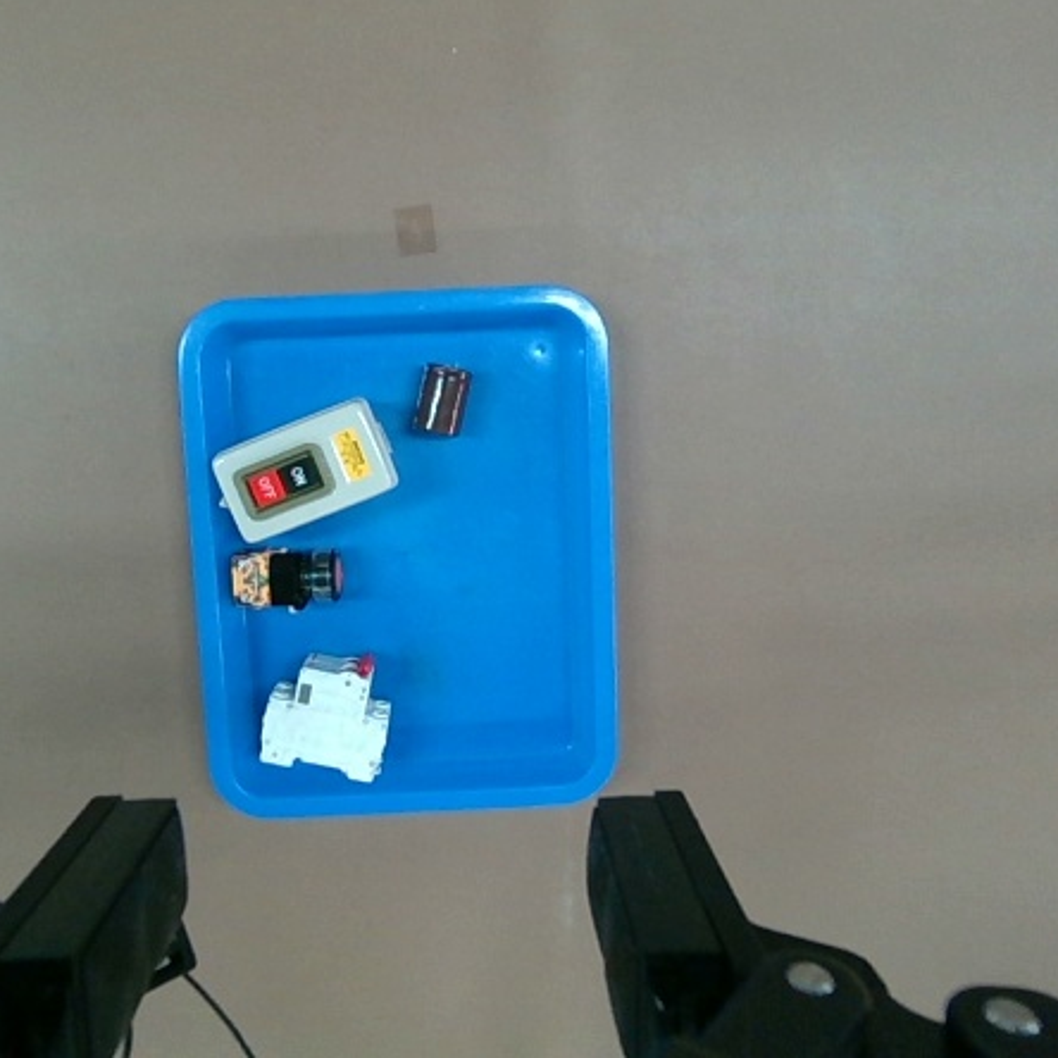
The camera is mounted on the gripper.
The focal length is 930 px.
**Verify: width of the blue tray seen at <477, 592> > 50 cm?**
Nope.

